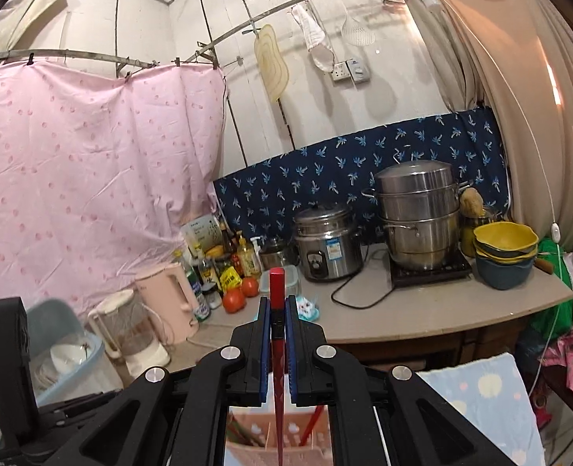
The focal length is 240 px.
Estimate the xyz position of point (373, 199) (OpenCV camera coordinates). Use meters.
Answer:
(0.386, -0.150, 1.038)

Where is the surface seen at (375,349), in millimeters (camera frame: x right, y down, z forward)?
(277, 351, 654)

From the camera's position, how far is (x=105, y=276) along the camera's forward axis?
0.650 m

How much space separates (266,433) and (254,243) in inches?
37.94

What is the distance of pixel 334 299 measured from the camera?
2.499 ft

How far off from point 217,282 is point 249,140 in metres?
0.758

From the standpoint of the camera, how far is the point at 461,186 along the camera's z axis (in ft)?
2.445

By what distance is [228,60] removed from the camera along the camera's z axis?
44.35 inches

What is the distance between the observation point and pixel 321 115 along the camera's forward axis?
1091 millimetres

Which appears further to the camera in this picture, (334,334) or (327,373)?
(334,334)

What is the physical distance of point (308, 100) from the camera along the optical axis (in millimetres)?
1085

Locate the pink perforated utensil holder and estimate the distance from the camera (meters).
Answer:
(272, 453), 0.211 meters

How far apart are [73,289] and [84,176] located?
0.372 meters

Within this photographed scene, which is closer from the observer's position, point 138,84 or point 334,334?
point 334,334

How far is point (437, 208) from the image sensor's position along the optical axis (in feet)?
2.021

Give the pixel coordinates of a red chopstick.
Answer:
(277, 373)

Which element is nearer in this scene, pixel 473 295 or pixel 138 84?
pixel 473 295

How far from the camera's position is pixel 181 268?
662mm

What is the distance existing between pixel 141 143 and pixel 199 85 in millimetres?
449
